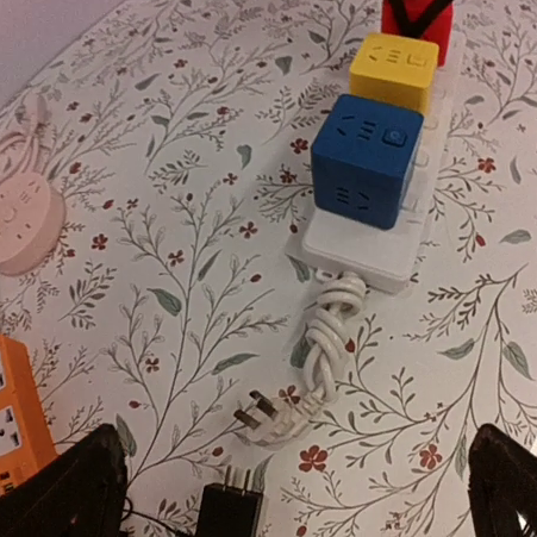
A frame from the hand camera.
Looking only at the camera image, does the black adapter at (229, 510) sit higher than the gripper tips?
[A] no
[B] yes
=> A
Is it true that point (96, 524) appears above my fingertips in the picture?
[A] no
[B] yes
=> A
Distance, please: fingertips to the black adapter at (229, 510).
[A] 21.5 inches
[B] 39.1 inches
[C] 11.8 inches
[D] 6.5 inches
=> D
